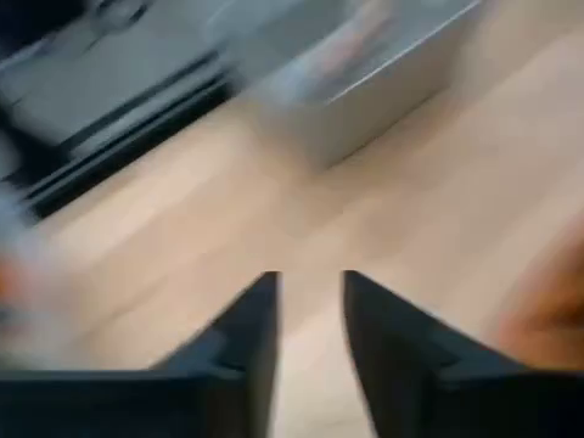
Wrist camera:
Comparing the spot at pixel [84, 192] with the spot at pixel [348, 385], the nearer to the camera is the spot at pixel [348, 385].
In camera coordinates, the spot at pixel [46, 332] has a depth of 9.8 inches.
In camera coordinates, the spot at pixel [32, 333] has a depth of 9.0 inches.
Measured from the camera, the spot at pixel [404, 231] is 11.7 inches away.
Between the spot at pixel [197, 313] and the spot at pixel [242, 360], the more distant from the lens is the spot at pixel [197, 313].
A string stretched from the spot at pixel [46, 332] to the spot at pixel [404, 231] would measure 10.2 inches.
In the real scene, the spot at pixel [348, 385] and the spot at pixel [197, 313] are separated by 4.3 inches, point to point.
The actual distance between the spot at pixel [84, 192] and the spot at pixel [242, 360] is close to 12.6 inches.
